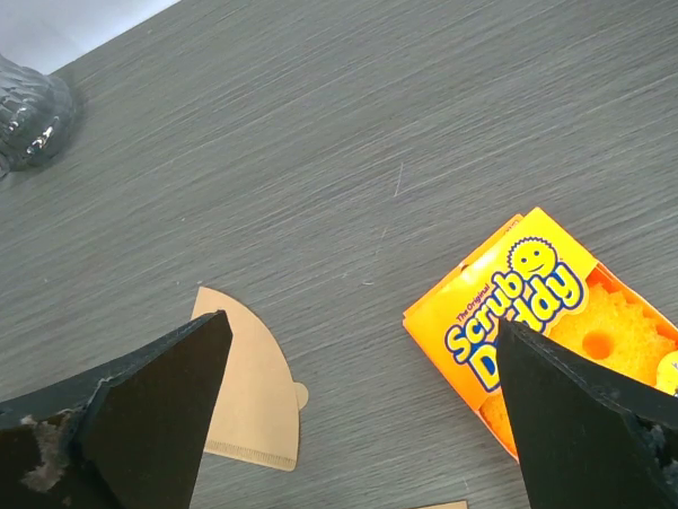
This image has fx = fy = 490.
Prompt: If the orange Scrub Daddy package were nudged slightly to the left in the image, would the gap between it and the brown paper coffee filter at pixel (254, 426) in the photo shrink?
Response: yes

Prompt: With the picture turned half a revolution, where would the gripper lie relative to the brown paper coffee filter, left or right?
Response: left

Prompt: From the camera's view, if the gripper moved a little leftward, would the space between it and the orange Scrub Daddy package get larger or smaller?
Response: larger

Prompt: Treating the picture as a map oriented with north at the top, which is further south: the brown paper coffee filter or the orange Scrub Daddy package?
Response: the brown paper coffee filter

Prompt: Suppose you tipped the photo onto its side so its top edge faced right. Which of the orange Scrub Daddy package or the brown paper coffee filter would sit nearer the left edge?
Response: the brown paper coffee filter

